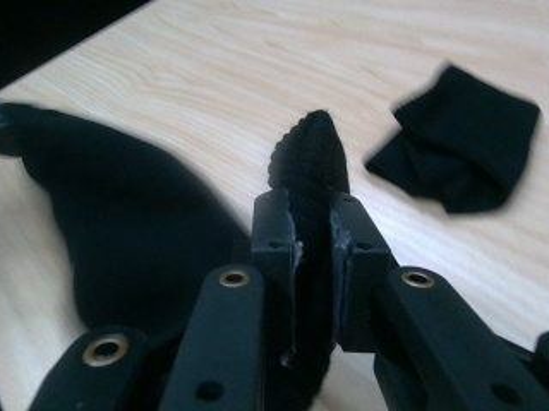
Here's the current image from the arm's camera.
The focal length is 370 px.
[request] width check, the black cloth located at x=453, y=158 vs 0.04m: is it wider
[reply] Yep.
